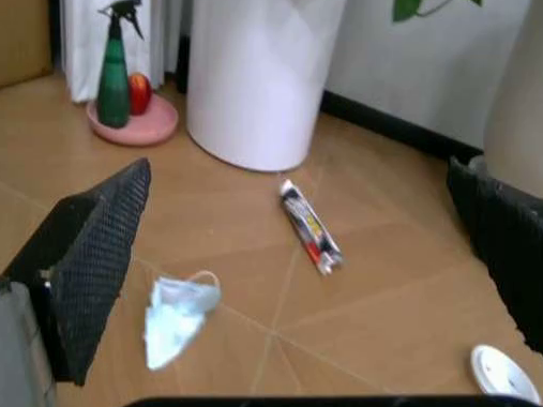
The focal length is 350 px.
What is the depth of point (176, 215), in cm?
65.9
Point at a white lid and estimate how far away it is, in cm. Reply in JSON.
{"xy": [501, 373], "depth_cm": 53.1}
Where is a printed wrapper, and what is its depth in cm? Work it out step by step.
Position in the image: (310, 228)
Opposite edges: (280, 186), (334, 268)
Span in pixels = √((334 − 280)² + (268 − 186)²) = 98 px
Real span ≈ 19.4 cm
Depth = focal length × real span / span in pixels = 350 × 19.4 / 98 = 69.3 cm
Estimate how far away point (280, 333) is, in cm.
51.5
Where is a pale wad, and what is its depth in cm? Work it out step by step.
Position in the image: (179, 311)
Opposite edges: (145, 320), (205, 320)
Span in pixels = 205 − 145 = 60 px
Real span ≈ 8.0 cm
Depth = focal length × real span / span in pixels = 350 × 8.0 / 60 = 46.7 cm
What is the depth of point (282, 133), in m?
0.815
